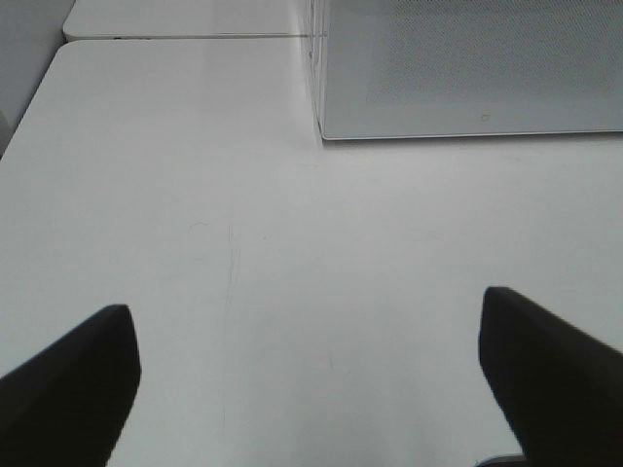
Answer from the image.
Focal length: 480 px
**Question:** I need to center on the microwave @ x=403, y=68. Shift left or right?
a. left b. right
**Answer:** b. right

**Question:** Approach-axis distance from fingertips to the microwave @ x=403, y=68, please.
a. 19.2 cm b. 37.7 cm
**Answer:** b. 37.7 cm

